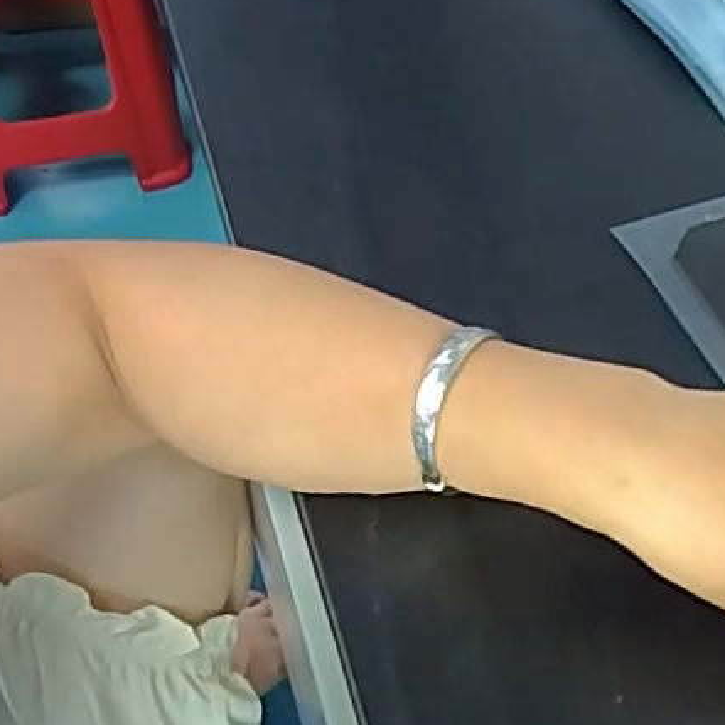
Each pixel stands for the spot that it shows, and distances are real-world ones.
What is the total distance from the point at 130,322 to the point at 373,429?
0.10 meters

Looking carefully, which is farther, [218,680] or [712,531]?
[218,680]

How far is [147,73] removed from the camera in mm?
1287

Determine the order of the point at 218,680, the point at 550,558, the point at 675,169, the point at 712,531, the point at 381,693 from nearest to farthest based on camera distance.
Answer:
the point at 712,531, the point at 381,693, the point at 550,558, the point at 218,680, the point at 675,169

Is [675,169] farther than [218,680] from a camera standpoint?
Yes

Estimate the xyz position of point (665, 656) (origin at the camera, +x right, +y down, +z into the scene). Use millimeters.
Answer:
(106, 104, 348)

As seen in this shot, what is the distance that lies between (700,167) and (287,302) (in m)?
0.29

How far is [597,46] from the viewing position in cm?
55.8

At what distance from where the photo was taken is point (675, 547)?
0.31 meters

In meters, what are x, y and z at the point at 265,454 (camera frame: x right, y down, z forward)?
(-0.035, 0.033, 0.350)

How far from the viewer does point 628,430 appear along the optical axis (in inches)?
12.03

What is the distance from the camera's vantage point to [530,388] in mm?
318

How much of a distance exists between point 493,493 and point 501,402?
0.03 m

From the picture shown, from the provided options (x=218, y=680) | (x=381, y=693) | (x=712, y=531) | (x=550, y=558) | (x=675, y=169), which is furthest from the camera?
(x=675, y=169)

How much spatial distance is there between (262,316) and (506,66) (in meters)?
0.29

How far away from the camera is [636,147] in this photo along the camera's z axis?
0.55m

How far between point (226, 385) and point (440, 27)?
31.5 cm

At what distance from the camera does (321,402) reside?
1.118 ft

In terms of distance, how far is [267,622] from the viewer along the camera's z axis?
0.80 m

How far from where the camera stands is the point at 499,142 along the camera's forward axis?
0.56 meters

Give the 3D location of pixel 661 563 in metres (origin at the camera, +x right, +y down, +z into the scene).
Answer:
(0.094, 0.064, 0.311)

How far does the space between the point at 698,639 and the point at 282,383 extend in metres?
0.18

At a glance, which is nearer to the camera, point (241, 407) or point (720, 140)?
point (241, 407)
